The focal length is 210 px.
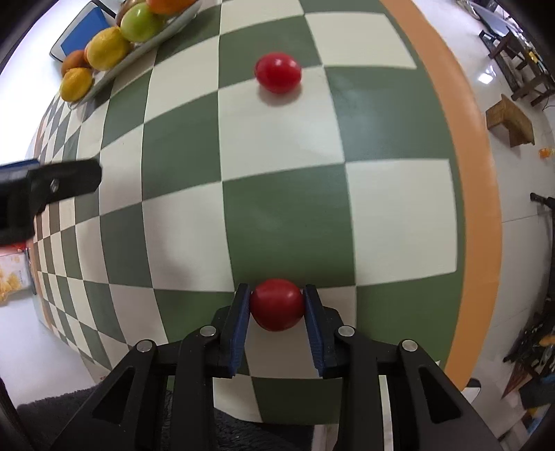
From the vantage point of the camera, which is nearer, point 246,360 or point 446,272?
point 446,272

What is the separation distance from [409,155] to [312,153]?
2.43 inches

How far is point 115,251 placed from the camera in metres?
0.17

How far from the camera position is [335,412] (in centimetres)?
13.0

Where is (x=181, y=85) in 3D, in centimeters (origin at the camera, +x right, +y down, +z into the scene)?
(-8.2, -12.9, 13.7)

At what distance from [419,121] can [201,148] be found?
151mm

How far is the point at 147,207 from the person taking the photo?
151 mm

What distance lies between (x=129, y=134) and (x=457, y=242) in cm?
28.4

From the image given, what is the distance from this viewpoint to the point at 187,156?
139 millimetres

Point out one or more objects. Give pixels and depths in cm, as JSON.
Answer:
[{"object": "green-and-cream checked table", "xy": [287, 215], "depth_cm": 12.6}, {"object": "small red fruit", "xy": [276, 304], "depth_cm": 10.8}]

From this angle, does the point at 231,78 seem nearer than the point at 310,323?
No

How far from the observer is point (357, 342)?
0.07 metres

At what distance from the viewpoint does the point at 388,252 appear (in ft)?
0.38

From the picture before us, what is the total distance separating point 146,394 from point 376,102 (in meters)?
0.18

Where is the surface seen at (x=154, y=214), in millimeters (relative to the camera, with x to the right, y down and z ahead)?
(-96, -16, 149)

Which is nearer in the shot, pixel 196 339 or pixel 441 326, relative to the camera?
pixel 196 339

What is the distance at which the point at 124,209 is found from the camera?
159 millimetres

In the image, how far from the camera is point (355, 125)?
11.2cm
